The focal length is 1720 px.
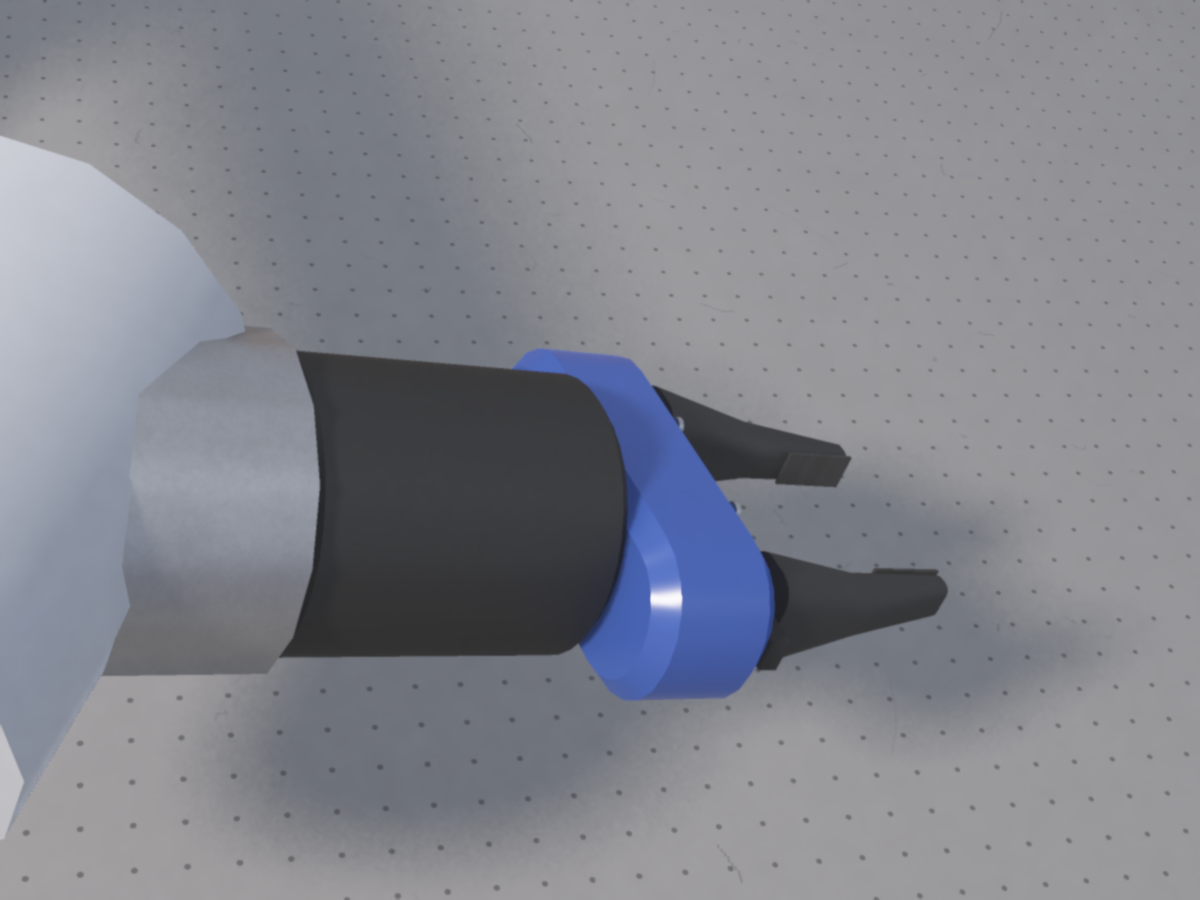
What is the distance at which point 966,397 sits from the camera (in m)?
0.698

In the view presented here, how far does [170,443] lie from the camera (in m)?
0.334

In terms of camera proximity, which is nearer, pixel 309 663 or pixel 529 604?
pixel 529 604

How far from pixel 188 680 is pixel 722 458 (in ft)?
0.607

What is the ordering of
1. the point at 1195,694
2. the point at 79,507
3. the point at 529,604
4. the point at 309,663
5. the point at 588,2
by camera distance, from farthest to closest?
the point at 588,2, the point at 1195,694, the point at 309,663, the point at 529,604, the point at 79,507

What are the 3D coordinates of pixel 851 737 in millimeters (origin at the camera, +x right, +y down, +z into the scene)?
(83, 94, 565)

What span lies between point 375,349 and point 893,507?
0.666ft

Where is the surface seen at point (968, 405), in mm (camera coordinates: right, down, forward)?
(149, -18, 694)

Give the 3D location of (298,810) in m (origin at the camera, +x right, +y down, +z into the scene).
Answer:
(-0.088, 0.106, 0.505)

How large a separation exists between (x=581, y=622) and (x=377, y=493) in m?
0.063

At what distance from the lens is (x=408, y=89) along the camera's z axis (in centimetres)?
76.8

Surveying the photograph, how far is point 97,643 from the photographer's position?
324mm

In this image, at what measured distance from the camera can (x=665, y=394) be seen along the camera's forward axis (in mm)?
457

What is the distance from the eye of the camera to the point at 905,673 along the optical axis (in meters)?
0.589

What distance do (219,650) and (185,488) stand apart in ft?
0.128

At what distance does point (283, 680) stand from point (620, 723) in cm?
10.7

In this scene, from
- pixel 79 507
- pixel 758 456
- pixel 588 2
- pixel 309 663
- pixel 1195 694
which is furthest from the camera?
pixel 588 2

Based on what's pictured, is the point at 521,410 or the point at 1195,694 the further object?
the point at 1195,694

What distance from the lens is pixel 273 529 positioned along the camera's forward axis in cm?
34.3

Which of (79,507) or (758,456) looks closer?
(79,507)

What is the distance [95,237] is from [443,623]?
110 mm

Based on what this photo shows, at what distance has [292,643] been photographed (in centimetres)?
36.6

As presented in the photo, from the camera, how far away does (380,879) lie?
19.50 inches
